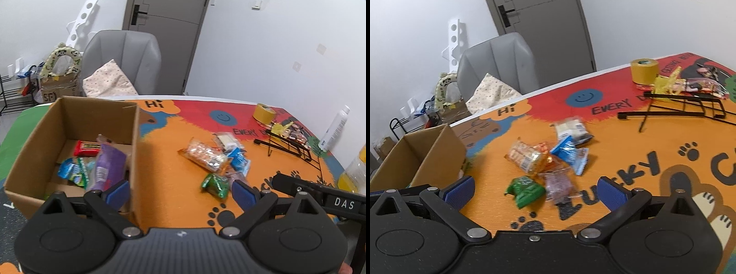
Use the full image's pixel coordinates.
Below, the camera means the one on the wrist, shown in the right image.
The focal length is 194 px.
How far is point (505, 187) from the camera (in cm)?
31.7
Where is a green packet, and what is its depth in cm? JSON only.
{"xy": [525, 189], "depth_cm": 26.1}
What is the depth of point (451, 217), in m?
0.063
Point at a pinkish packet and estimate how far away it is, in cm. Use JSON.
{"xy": [558, 186], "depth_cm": 25.8}
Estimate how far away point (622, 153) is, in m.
0.294
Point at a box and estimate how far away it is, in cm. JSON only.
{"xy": [436, 157], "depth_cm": 29.6}
